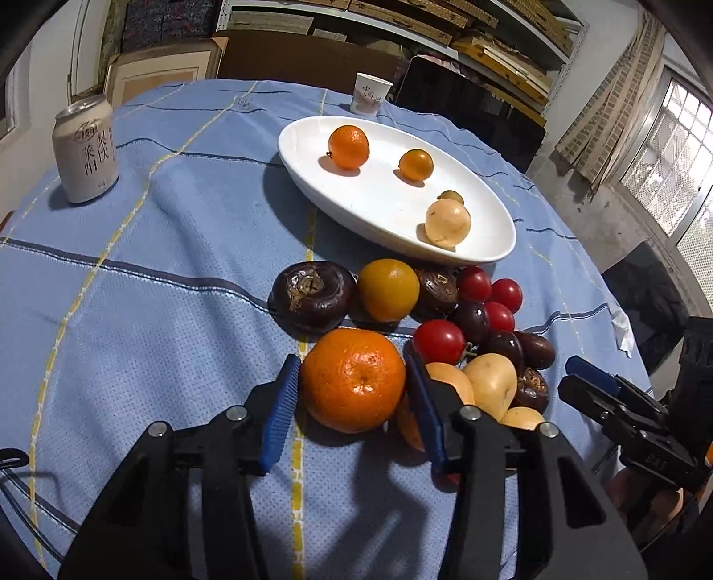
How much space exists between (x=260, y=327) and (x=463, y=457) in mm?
114

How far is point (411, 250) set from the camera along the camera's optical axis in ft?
0.57

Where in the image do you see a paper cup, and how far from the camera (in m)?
(372,95), 0.411 m

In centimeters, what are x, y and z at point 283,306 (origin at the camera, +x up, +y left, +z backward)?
(-0.7, 3.6, -14.0)

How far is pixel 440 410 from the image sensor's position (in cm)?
7.8

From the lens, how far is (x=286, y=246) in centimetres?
18.4

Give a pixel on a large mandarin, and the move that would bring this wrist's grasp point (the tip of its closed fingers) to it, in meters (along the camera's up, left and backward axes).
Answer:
[353,380], offset (0.002, -0.001, 0.030)

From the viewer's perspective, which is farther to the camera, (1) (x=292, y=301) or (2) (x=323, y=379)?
(1) (x=292, y=301)

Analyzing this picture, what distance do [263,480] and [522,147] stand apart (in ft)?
6.24

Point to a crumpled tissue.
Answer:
[624, 330]

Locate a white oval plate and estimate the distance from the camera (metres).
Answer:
(383, 214), 0.228 metres

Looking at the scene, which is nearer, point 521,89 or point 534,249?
point 534,249

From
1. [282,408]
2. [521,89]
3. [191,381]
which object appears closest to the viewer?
[282,408]

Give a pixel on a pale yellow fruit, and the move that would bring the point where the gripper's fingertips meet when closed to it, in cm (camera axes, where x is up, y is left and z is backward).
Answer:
(447, 223), offset (9.0, -7.5, -7.2)

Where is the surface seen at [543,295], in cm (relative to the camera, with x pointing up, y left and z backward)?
(-0.2, -21.0, -24.8)

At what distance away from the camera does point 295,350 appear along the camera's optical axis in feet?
0.46

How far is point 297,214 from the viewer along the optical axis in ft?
0.68

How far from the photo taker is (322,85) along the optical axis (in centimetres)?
101.0

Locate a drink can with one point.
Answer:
[87, 152]

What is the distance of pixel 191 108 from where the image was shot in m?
0.30

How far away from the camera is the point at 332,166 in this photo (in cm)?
25.4

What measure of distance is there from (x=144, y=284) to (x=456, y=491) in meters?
0.21

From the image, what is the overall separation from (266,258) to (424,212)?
0.16 m
